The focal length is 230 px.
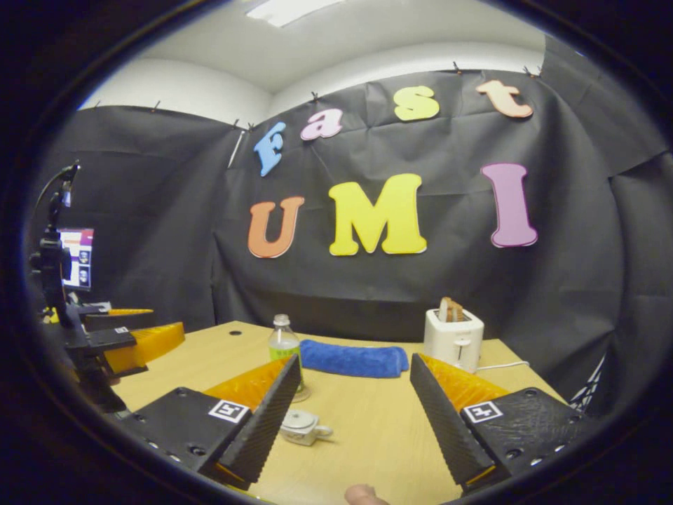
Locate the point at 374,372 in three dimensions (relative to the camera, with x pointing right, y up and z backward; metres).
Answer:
(0.091, -0.352, -0.498)

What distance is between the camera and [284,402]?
95 millimetres

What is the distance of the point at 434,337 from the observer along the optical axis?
45.2 centimetres

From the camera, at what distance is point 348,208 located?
2.651 ft

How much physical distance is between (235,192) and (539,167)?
4.518ft

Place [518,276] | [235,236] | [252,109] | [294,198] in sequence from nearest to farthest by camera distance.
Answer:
[518,276] < [294,198] < [235,236] < [252,109]

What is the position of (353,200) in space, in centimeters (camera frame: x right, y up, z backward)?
(6.1, 21.7, -80.3)

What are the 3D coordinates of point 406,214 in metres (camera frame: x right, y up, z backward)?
(0.228, 0.142, -0.708)

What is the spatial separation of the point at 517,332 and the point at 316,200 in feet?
3.031

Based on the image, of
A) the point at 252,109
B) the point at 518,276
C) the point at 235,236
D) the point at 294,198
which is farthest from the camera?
the point at 252,109

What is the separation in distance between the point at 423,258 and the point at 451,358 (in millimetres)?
362

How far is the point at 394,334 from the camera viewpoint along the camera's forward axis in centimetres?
71.1

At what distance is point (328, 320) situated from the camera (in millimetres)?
805

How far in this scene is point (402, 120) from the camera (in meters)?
0.743

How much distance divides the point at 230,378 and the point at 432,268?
2.255 ft

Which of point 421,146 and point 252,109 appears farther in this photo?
point 252,109

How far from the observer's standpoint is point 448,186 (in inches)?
25.14

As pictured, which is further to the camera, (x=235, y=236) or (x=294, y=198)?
(x=235, y=236)

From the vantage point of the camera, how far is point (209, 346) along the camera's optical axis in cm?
63.8

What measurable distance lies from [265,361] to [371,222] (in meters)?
0.620

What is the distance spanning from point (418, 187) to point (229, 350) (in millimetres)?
898

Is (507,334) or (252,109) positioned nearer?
(507,334)

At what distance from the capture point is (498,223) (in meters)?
0.535
